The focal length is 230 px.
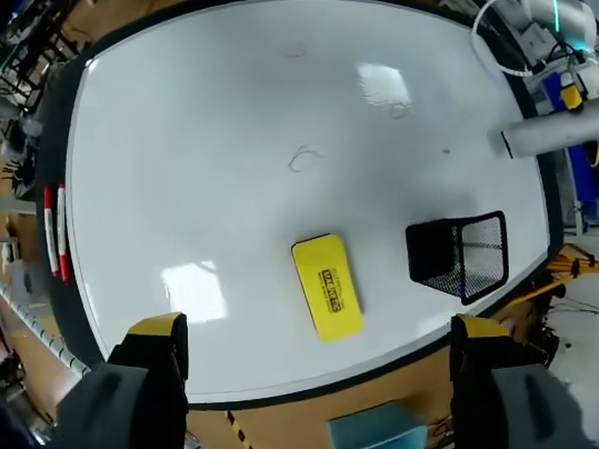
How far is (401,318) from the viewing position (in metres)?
0.26

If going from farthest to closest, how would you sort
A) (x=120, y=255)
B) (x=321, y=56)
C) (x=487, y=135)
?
(x=487, y=135) > (x=321, y=56) > (x=120, y=255)

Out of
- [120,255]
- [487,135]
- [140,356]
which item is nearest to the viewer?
[140,356]

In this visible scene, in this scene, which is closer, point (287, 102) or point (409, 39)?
point (287, 102)

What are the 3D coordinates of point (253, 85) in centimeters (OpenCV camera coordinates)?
(-6.0, -17.1, 24.9)

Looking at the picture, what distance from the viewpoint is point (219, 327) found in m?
0.24

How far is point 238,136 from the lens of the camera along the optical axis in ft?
0.81

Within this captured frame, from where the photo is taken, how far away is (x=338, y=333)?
0.22 m

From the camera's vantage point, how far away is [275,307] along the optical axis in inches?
9.63

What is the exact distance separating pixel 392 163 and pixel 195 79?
0.917ft

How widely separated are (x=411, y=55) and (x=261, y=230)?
1.174 ft

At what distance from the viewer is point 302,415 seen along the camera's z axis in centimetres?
25.3

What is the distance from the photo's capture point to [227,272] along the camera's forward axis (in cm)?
24.1

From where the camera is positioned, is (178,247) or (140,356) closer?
(140,356)

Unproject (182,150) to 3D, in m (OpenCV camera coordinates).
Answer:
(-0.137, -0.084, 0.239)

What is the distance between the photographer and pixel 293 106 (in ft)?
0.83

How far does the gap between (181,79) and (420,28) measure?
42.6 cm

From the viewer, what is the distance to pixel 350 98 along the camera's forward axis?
26.1 cm

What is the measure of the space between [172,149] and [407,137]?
0.961 ft

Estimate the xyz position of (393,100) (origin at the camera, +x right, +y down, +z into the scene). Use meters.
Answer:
(0.125, -0.168, 0.267)

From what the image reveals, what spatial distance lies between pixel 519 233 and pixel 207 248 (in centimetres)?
50.3

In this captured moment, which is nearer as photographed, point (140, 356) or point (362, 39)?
point (140, 356)

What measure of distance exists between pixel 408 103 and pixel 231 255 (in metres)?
0.30
